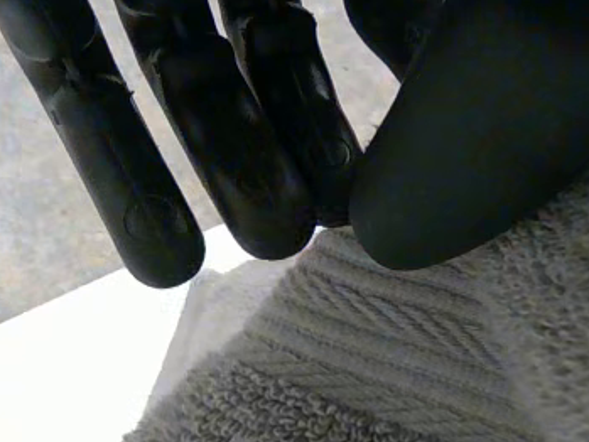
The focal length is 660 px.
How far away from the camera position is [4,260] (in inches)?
23.74

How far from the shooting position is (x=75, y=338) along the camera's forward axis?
1.597 ft

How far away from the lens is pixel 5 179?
593mm

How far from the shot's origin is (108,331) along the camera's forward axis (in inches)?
18.92

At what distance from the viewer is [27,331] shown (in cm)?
53.9

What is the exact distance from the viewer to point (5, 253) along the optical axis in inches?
23.72

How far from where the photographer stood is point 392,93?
25.08 inches

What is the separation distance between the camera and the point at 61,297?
60.3 centimetres
